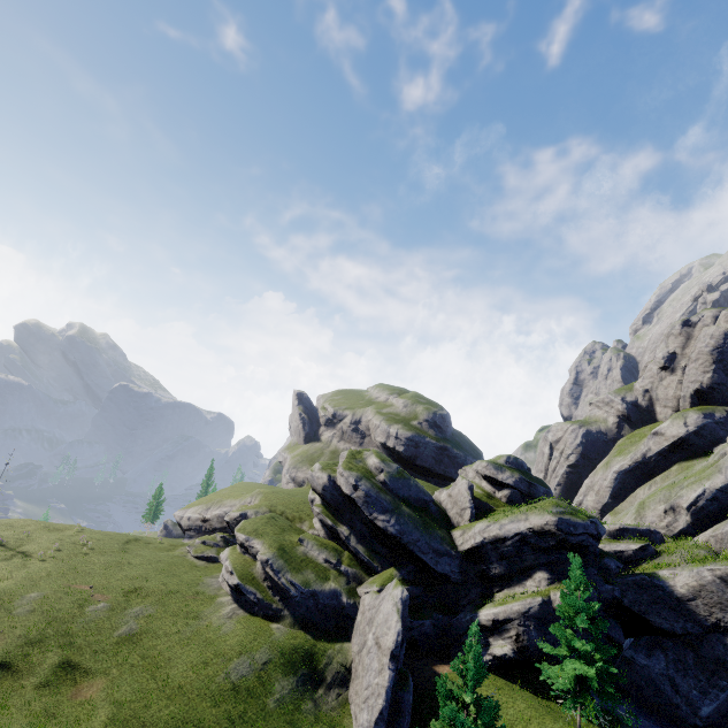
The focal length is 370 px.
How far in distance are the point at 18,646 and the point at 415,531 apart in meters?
28.9

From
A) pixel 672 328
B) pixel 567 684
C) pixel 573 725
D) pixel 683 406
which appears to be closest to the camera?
pixel 567 684

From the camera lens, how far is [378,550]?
36396mm

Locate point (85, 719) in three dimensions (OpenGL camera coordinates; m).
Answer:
(-15.69, -20.11, -20.58)

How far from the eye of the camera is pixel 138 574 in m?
34.7

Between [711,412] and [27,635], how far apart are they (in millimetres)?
82424

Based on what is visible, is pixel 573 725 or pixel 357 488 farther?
pixel 357 488

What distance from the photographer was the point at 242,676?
83.5ft

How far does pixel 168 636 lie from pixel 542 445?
6616cm

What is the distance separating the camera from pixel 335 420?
73.6m

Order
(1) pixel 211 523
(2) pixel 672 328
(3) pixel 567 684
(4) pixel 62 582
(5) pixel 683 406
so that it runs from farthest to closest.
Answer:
1. (2) pixel 672 328
2. (5) pixel 683 406
3. (1) pixel 211 523
4. (4) pixel 62 582
5. (3) pixel 567 684

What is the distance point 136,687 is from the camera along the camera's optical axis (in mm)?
23225

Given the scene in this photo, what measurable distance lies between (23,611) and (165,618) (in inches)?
371

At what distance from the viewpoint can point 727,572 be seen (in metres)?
26.9

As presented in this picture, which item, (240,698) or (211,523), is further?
(211,523)

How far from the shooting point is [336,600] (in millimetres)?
32467

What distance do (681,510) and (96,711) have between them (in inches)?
2015

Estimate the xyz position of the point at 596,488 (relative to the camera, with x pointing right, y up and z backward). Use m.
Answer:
(36.72, -19.89, -58.18)

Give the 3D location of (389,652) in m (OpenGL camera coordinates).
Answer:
(1.72, -19.90, -25.12)

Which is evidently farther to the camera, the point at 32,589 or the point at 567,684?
the point at 32,589

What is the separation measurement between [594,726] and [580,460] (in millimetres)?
47868

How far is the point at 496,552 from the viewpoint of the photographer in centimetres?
3145

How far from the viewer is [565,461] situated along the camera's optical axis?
214 ft
